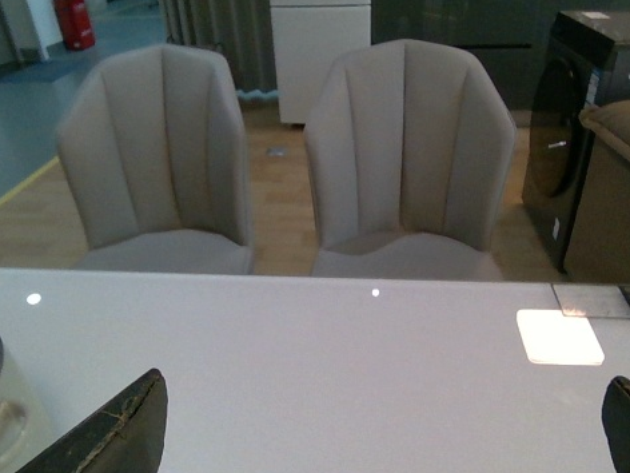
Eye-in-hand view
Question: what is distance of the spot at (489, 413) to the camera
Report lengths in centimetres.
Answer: Around 54.6 centimetres

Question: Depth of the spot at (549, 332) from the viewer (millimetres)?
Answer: Around 655 millimetres

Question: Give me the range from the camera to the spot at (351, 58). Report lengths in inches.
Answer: Around 46.5 inches

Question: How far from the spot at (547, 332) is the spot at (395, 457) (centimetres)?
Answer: Around 28.3 centimetres

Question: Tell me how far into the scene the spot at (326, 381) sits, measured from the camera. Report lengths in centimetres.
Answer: Around 60.2 centimetres

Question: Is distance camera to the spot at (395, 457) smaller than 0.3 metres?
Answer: No

